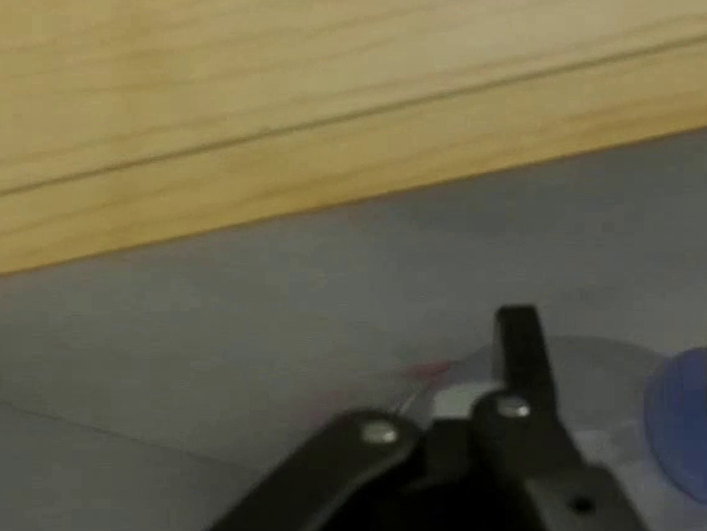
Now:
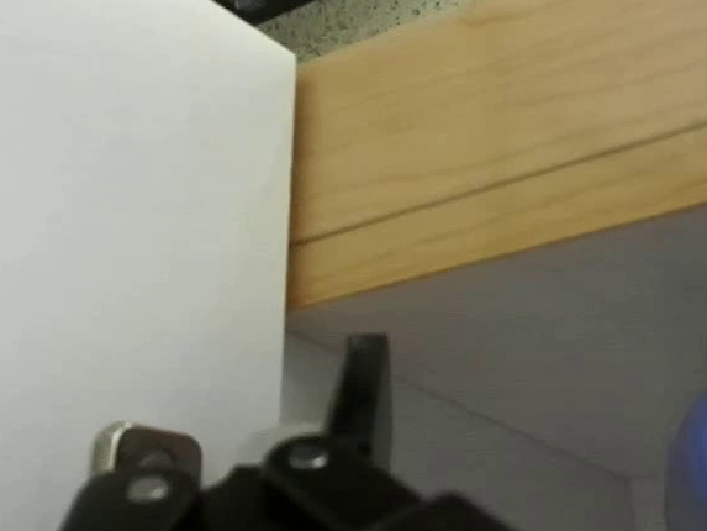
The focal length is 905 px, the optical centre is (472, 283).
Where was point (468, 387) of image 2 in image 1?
[53, 398]
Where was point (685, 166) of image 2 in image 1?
[249, 178]
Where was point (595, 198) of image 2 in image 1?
[152, 206]
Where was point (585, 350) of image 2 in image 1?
[179, 359]
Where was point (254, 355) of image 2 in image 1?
out of view
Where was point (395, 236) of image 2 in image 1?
out of view
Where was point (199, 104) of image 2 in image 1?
out of view
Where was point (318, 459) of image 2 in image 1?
on the gripper
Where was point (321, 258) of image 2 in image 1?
out of view
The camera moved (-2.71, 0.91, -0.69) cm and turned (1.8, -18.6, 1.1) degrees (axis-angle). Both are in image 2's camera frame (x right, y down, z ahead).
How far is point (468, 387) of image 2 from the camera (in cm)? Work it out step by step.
Same point in image 1: (53, 398)
Lens distortion: small
Corrected for the turn = (53, 398) rotated by (-1.8, 18.6, -1.1) degrees = (374, 421)
Disparity in x = 374 - 468 = -94 px
Pixels from centre = 374 - 472 = -98 px
Depth = (focal length · move right - pixels from centre · move ahead) / disparity = (905 · (-2.71) - (-98) · (-0.69)) / (-94) = (-2452.55 - 67.62) / (-94) = -2520.17 / (-94) = 26.8 cm
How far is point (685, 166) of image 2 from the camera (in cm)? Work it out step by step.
Same point in image 1: (249, 178)
Lens distortion: small
Corrected for the turn = (249, 178) rotated by (-1.8, 18.6, -1.1) degrees = (546, 211)
Disparity in x = 546 - 685 = -139 px
Pixels from centre = 546 - 472 = 74 px
Depth = (focal length · move right - pixels from centre · move ahead) / disparity = (905 · (-2.71) - 74 · (-0.69)) / (-139) = (-2452.55 - (-51.06)) / (-139) = -2401.49 / (-139) = 17.3 cm
